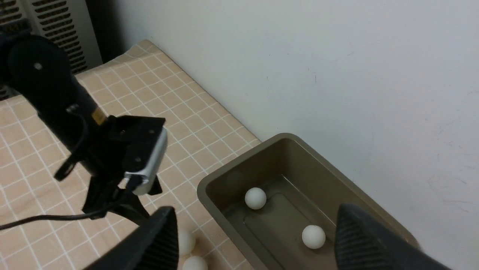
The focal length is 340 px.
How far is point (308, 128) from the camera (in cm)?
61.8
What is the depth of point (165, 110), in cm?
79.1
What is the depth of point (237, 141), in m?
0.75
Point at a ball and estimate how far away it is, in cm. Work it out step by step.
Location: (313, 235)
Edge pixels: (302, 237), (325, 237)
Size in the image = 325 - 302 = 23 px
Physical size ≈ 4.0 cm
Depth = focal length * physical size / size in the image = 340 * 4.0 / 23 = 59.1 cm
